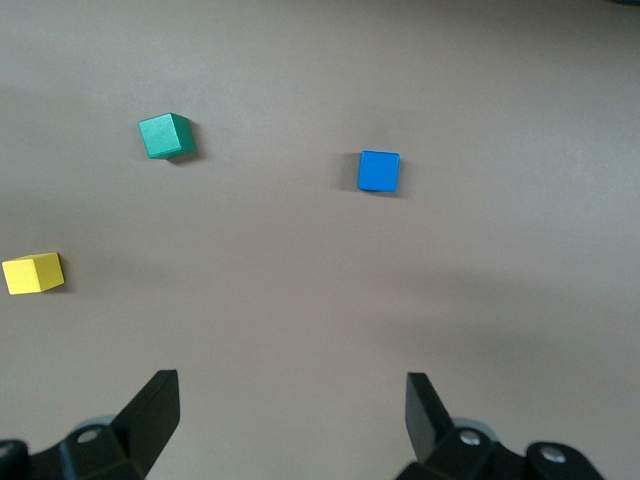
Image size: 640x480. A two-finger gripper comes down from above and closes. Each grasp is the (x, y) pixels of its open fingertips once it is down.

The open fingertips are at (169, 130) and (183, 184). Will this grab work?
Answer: No

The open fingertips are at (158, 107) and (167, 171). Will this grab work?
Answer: Yes

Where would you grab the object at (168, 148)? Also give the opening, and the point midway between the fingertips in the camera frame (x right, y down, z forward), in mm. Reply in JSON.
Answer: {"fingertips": [[148, 114], [190, 163]], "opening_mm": 88, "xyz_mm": [-213, -142, 536]}

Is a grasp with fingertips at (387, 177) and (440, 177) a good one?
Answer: No

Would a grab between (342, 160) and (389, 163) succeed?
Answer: No

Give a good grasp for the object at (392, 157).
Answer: [[350, 170], [402, 172]]

